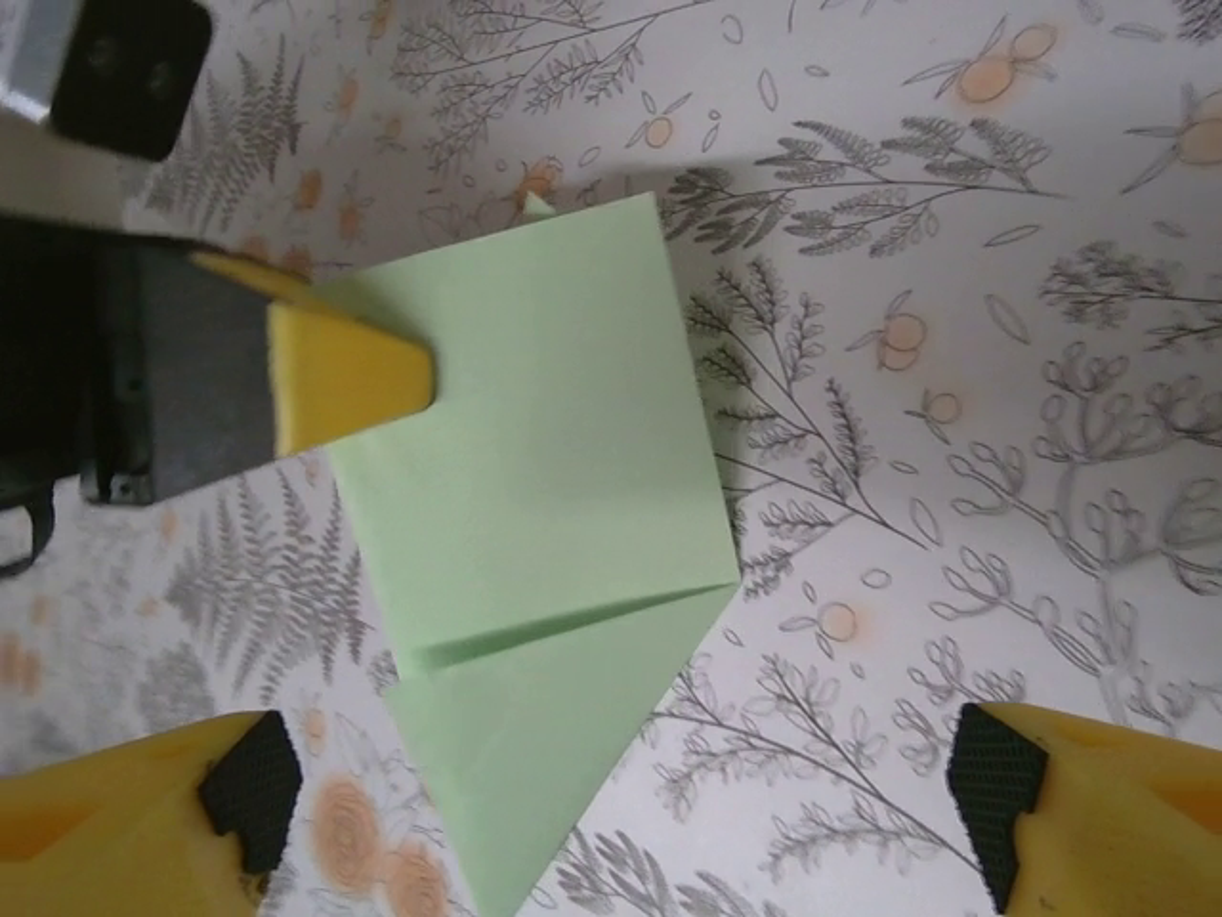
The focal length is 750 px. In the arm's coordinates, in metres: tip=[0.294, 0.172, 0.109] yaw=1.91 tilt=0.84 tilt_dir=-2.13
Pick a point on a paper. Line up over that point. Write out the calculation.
Paper: pixel (541, 526)
Going straight down, the gripper lands at: (862, 672)
Gap right in the image ≈ -0.068 m
Gap up in the image ≈ 0.037 m
Image right, in the arm's axes = (cos(yaw), sin(yaw)) = (cos(1.91), sin(1.91)) = (-0.333, 0.943)
Image up, in the arm's axes = (-sin(yaw), cos(yaw)) = (-0.943, -0.333)
Move = gap right × image right + gap up × image up = -0.068 × (-0.333, 0.943) + 0.037 × (-0.943, -0.333) = (-0.012, -0.076) m
Target = tip + move = (0.294, 0.172) + (-0.012, -0.076) = (0.282, 0.096) m
Length of the move = √((-0.012)² + (-0.076)²) = 0.077 m
Lined up to begin with (within 0.02 m)? 0.077 ≥ 0.02, so no
